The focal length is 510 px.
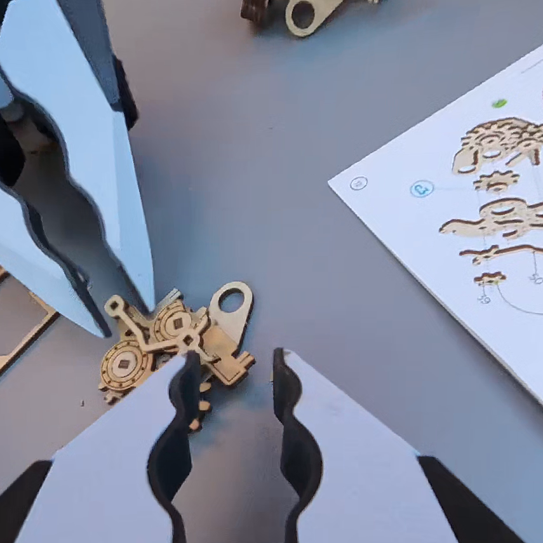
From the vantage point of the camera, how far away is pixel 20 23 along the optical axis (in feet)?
0.589

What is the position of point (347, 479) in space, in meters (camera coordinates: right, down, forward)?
(0.013, 0.037, 0.084)

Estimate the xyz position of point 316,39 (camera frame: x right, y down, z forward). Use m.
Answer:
(0.019, -0.097, 0.269)

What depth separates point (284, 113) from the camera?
245mm

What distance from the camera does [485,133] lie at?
0.206 metres

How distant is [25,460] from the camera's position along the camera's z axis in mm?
172

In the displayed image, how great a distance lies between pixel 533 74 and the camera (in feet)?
0.711

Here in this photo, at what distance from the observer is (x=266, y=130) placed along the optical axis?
0.242 meters

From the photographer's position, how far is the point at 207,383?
168 mm

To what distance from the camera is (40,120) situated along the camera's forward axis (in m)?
0.186

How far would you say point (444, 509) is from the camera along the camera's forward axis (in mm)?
78

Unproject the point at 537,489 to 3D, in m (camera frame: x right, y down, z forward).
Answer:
(0.069, 0.058, 0.127)
